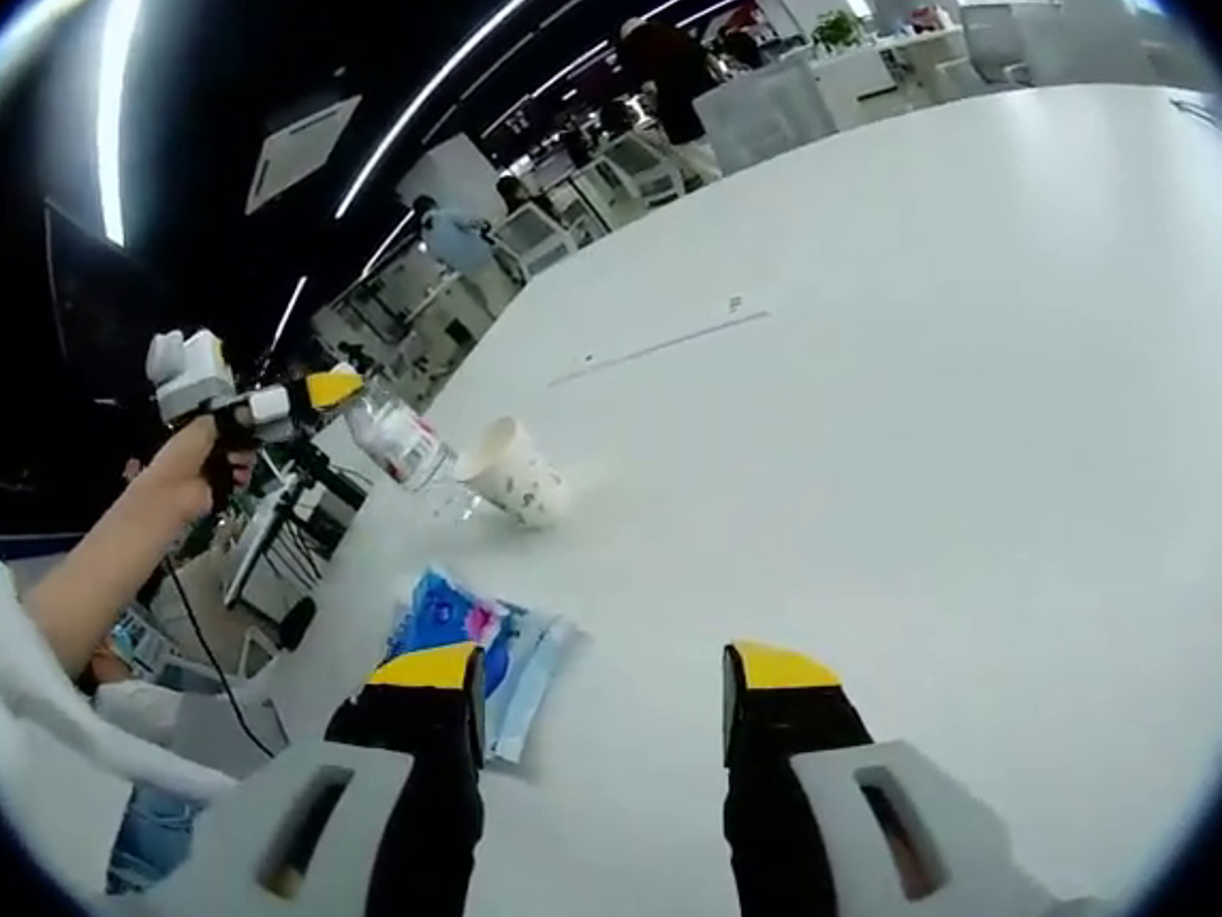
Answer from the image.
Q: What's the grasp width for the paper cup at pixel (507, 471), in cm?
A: 5.4 centimetres.
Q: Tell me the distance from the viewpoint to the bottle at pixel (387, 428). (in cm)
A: 34.9 centimetres.
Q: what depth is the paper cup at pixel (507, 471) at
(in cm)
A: 33.3 centimetres.
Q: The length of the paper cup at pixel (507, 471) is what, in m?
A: 0.092 metres.
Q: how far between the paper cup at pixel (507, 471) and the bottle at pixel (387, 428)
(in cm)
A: 11.4 centimetres.
